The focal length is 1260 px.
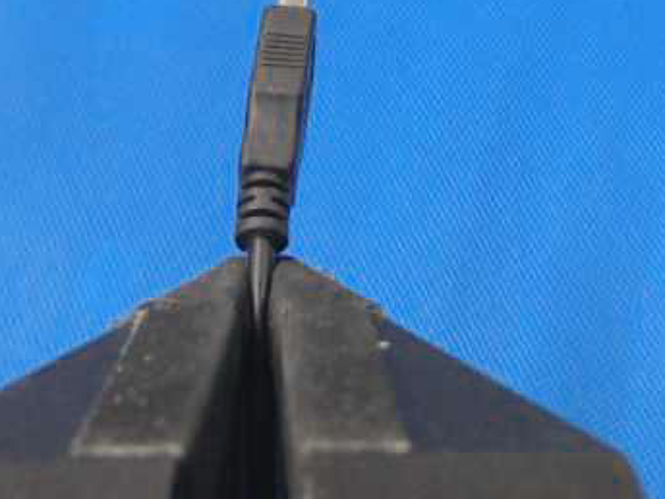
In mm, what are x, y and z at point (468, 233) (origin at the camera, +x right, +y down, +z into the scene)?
(28, -3, 263)

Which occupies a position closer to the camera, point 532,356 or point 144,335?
point 144,335

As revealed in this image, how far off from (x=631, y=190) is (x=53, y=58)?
0.427 feet

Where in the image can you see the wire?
(273, 120)

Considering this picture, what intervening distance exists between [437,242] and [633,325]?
0.042m

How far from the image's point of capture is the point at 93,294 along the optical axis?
0.253m

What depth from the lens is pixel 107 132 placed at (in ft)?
0.891

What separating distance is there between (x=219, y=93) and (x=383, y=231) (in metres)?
0.049

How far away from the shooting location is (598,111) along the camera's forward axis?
0.916ft

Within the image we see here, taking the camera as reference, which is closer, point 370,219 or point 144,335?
point 144,335

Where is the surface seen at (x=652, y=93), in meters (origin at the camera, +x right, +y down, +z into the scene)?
(0.071, -0.034, 0.282)

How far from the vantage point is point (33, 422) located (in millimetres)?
88

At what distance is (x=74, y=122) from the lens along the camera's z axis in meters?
0.273

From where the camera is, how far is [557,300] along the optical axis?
0.257m

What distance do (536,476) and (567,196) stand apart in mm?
195

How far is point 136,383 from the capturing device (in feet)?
0.324

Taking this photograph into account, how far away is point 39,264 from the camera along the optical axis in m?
0.256

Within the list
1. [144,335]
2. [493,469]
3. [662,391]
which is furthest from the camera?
[662,391]
